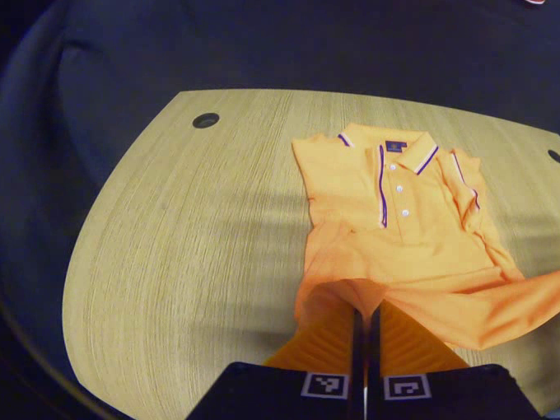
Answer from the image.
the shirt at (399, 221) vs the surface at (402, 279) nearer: the surface at (402, 279)
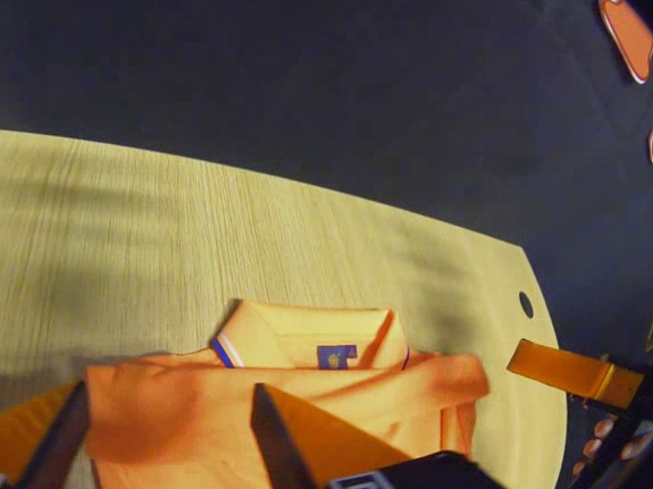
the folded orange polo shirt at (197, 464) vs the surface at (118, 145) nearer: the folded orange polo shirt at (197, 464)
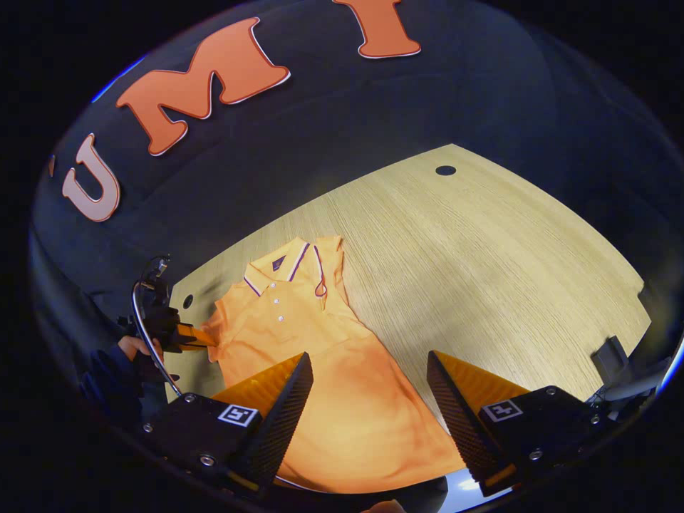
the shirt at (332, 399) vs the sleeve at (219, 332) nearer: the shirt
